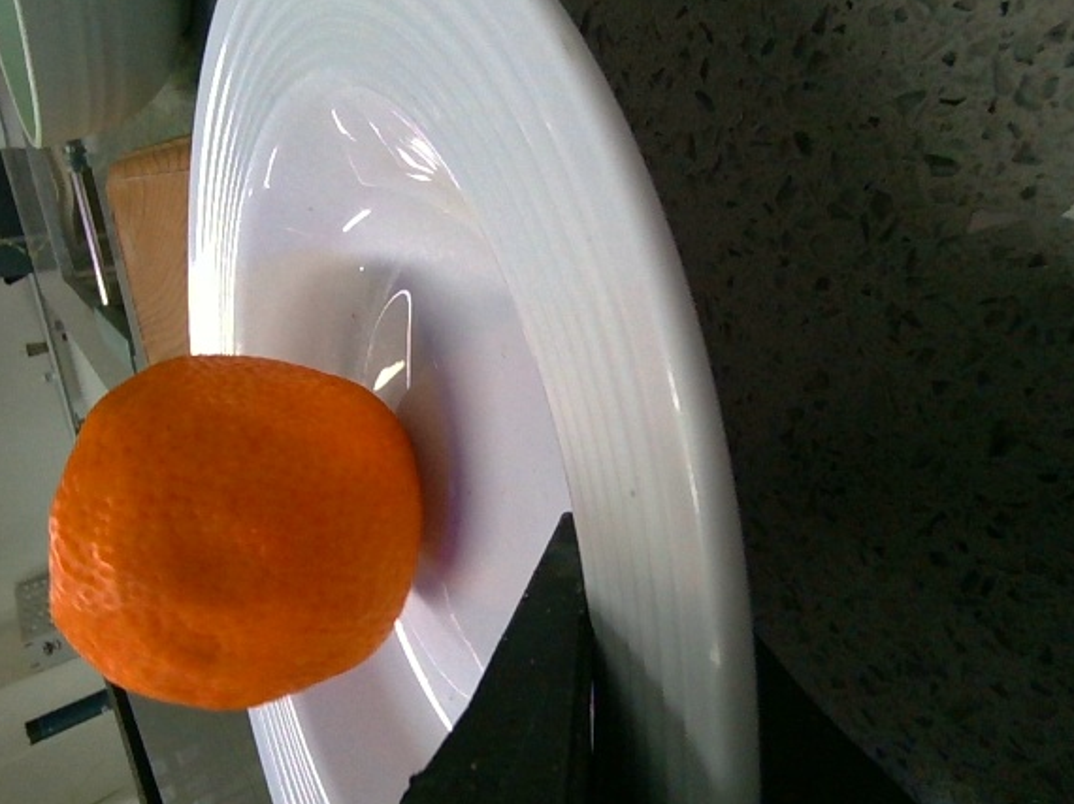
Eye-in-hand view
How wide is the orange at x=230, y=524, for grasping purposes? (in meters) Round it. Approx. 0.07 meters.
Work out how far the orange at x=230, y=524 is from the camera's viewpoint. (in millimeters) Approx. 131 millimeters.
